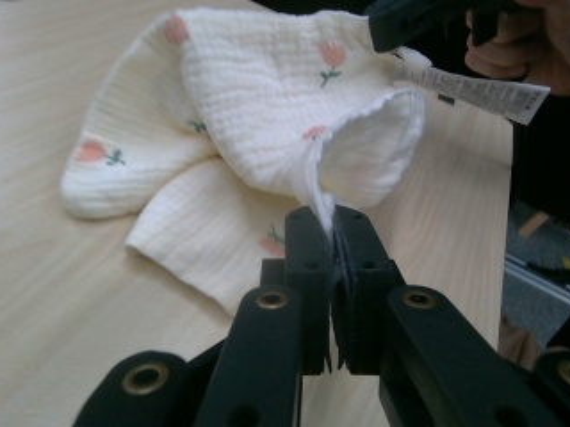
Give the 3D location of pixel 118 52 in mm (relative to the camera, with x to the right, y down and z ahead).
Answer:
(-151, -146, 350)

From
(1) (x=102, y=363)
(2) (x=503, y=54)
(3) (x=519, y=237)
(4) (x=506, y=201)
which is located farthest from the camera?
(3) (x=519, y=237)

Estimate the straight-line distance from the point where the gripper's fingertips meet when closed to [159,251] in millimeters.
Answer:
119

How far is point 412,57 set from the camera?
0.767ft

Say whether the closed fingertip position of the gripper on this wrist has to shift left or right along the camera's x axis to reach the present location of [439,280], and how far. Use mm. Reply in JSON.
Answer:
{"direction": "right", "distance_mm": 90}

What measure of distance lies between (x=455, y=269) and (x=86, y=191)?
0.234 meters

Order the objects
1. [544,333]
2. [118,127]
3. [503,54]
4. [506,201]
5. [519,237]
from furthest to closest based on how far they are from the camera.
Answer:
[519,237] > [544,333] > [506,201] > [503,54] > [118,127]

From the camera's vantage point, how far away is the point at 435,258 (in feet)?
0.862

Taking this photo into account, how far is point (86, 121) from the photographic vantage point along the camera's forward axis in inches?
8.88

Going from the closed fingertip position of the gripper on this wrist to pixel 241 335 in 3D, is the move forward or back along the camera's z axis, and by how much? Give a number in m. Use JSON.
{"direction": "back", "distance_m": 0.056}

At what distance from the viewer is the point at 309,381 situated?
184 mm

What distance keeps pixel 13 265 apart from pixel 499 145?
432 millimetres

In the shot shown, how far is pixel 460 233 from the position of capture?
288 millimetres

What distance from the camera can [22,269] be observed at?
18.7 centimetres

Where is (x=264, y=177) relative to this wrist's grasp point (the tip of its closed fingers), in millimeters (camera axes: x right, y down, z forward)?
(-21, -26, 85)

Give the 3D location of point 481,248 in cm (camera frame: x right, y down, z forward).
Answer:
(14.5, 2.6, 28.2)

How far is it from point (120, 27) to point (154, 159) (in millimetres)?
234

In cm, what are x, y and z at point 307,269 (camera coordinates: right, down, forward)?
(0.4, 1.1, 7.3)

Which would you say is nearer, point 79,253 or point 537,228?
point 79,253

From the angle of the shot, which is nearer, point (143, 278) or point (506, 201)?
point (143, 278)

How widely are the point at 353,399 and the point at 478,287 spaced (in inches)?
4.91

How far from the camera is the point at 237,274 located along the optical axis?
0.645 ft

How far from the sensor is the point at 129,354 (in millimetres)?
173

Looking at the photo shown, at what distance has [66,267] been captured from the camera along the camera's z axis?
19.4 centimetres

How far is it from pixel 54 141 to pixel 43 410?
6.68 inches

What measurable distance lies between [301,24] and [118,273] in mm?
175

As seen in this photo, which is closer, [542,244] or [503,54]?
[503,54]
